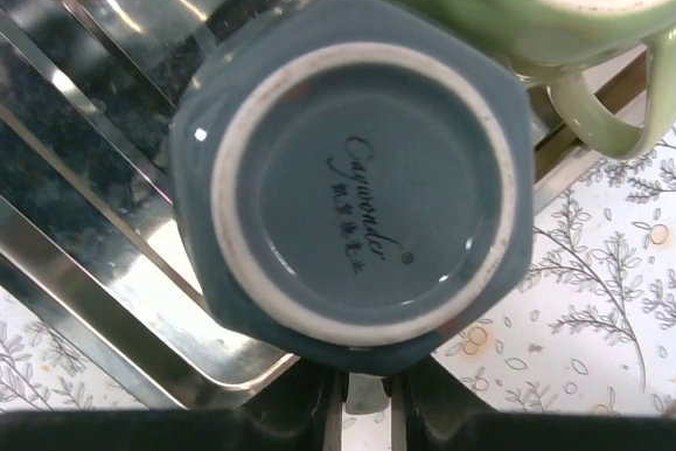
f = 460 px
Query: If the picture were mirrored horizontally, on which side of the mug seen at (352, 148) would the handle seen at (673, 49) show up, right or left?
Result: left
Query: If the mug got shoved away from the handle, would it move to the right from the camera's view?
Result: no
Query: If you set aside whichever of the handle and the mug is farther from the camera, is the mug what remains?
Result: yes
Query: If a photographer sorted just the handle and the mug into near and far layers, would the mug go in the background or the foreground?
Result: the foreground
